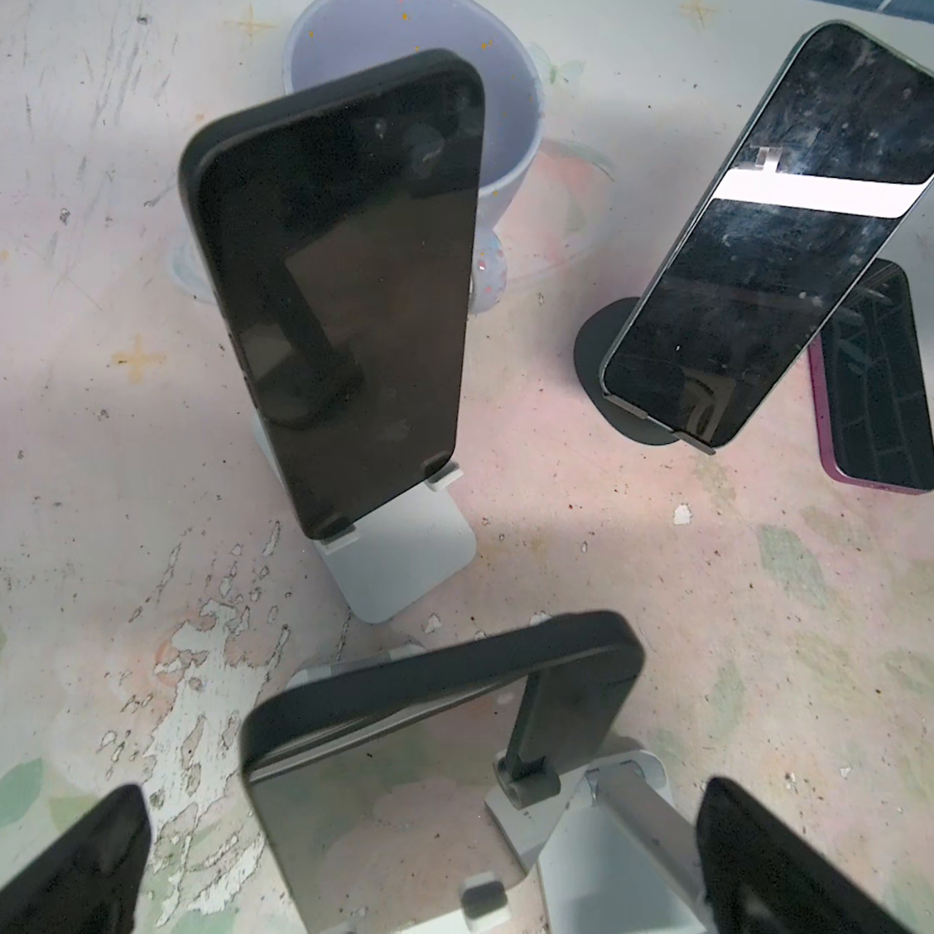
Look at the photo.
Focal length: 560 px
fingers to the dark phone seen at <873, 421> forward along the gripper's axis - 0.244 m
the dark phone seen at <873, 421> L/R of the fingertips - right
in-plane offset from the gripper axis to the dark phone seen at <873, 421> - 0.272 m to the right; 0.029 m down
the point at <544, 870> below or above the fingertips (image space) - below
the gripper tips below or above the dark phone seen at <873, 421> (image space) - below
